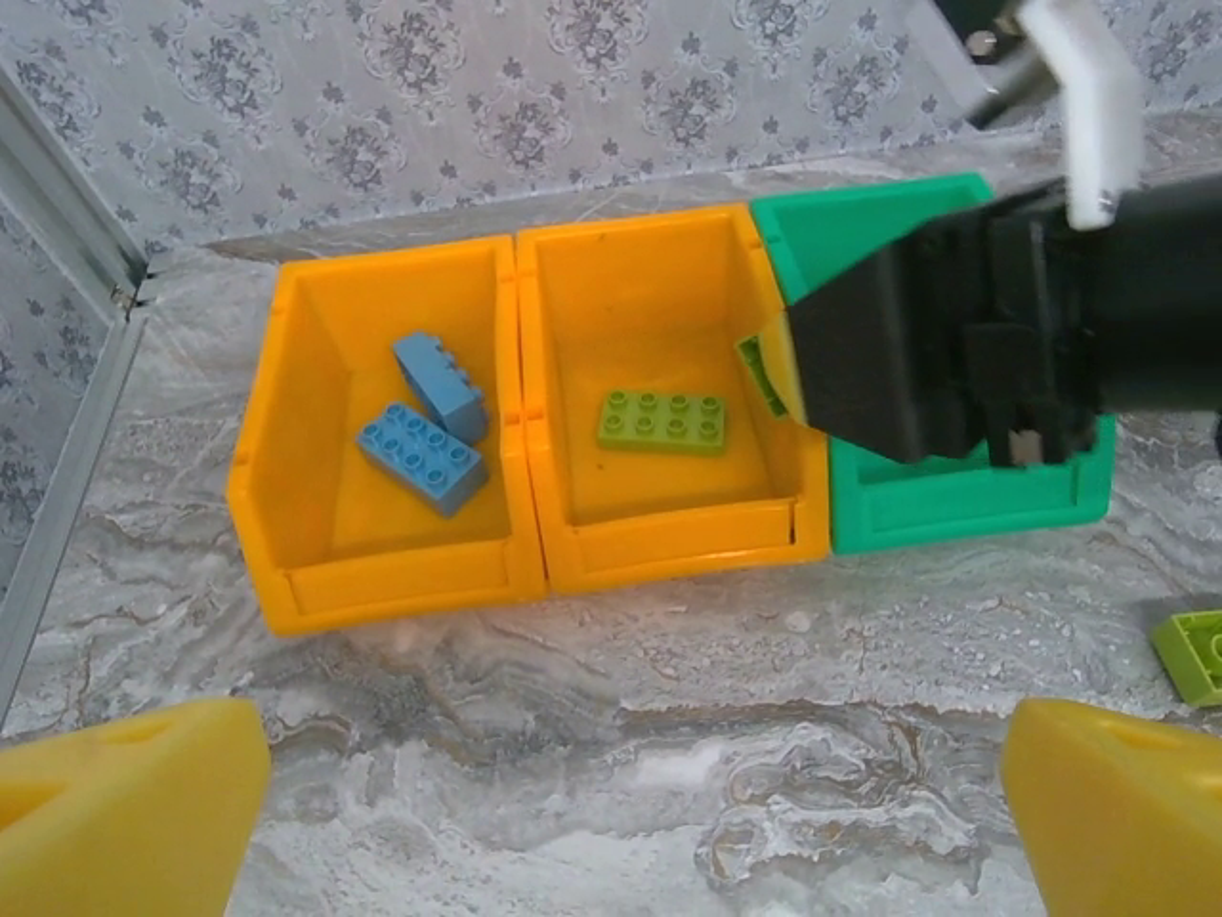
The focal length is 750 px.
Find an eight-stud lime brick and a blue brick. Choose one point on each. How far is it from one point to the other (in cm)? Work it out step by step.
Eight-stud lime brick: pixel (646, 421), depth ≈ 38.5 cm
Blue brick: pixel (440, 467), depth ≈ 36.6 cm
Gap in the image plane ≈ 10.4 cm
Depth gap = 38.5 − 36.6 = 1.9 cm
Straight-line distance = √(gap in the image plane² + depth gap²) = √(10.4² + 1.9²) = 10.6 cm
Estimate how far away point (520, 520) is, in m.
0.306
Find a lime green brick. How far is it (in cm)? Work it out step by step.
Location: (1186, 639)
Edge pixels: (1186, 614), (1186, 702)
Apparent size = 702 − 614 = 88 px
Actual size ≈ 3.5 cm
Distance = focal length × actual size ÷ apparent size = 750 × 3.5 ÷ 88 = 29.8 cm
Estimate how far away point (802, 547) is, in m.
0.317
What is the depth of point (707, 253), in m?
0.392
